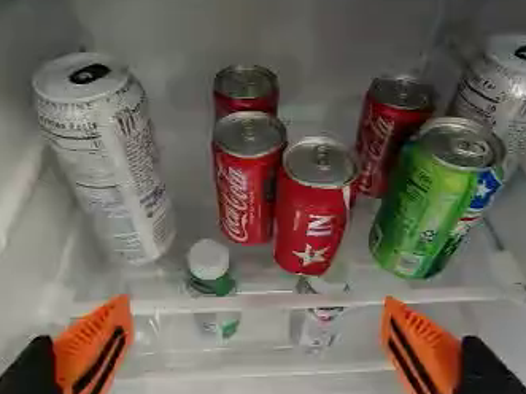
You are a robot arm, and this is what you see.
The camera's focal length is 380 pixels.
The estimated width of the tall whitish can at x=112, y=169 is 6 cm.
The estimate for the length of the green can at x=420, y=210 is 12 cm.
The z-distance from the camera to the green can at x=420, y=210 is 26 cm.
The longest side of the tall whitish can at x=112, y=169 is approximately 16 cm.
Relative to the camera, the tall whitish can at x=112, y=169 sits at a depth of 24 cm.
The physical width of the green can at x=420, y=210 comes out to 6 cm.
